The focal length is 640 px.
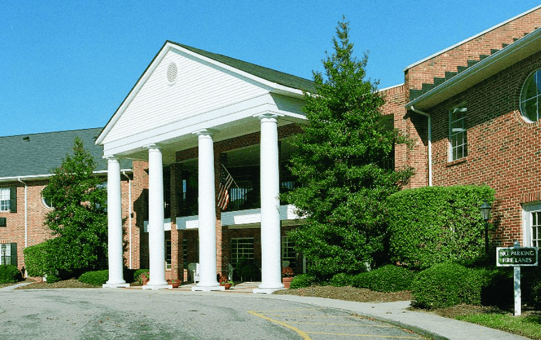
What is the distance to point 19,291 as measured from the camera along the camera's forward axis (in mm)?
29469

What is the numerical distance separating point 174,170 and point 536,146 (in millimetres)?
20735

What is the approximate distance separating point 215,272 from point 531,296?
47.7 ft

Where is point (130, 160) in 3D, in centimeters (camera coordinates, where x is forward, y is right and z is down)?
(3837, -838, -60)

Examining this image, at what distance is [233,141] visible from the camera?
2994 centimetres

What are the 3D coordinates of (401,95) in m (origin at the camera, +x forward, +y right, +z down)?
(23.41, 4.77, -2.69)

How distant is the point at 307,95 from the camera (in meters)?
22.7

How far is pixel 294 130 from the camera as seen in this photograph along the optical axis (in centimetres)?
2676

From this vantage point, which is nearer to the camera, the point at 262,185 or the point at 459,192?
the point at 459,192

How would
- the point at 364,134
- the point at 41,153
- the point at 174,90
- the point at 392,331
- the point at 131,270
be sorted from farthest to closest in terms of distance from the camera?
the point at 41,153, the point at 131,270, the point at 174,90, the point at 364,134, the point at 392,331

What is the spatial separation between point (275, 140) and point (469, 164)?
708 centimetres

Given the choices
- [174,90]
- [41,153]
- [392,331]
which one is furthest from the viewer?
[41,153]

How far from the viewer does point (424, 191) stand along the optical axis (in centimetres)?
1842

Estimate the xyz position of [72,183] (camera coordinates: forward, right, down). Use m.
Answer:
(34.33, -10.57, 0.69)

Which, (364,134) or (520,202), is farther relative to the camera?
(364,134)

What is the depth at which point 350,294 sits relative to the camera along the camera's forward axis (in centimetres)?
1876

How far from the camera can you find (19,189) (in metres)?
39.2

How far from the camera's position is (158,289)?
28.5 metres

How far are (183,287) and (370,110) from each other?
13197 mm

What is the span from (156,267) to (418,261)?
14127mm

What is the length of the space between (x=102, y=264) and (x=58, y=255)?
2.58 meters

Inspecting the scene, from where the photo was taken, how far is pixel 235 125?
26015mm

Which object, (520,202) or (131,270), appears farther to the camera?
(131,270)
